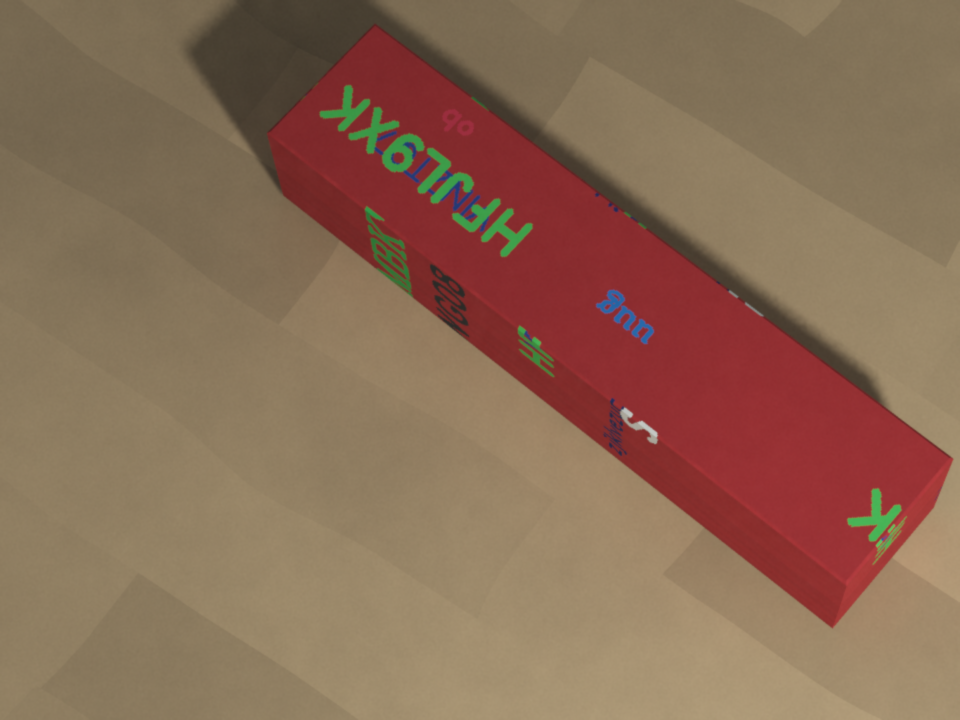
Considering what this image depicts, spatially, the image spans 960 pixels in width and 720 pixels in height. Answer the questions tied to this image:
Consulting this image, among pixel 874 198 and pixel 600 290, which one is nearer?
pixel 600 290

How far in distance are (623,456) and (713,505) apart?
0.032 meters

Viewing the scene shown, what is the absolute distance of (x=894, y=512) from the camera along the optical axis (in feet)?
1.925

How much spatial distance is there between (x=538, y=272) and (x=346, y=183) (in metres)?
0.054

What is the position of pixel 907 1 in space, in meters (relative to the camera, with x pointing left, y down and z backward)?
(-0.117, -0.098, -0.681)

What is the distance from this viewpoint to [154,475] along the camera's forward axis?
639 millimetres

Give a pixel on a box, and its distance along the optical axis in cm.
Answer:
[608,324], 60.8 cm

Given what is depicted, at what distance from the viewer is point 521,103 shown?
0.674m

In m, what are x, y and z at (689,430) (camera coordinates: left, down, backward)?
(-0.050, 0.017, -0.597)

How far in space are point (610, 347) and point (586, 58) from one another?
10.8cm

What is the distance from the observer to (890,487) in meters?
0.589

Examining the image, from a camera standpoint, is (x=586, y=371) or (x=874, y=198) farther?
(x=874, y=198)

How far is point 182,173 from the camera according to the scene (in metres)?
0.671

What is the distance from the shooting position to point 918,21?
0.679 meters

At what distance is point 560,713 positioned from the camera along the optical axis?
2.004ft

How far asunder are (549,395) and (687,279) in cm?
4.9

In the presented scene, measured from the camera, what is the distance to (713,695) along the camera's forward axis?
611 millimetres
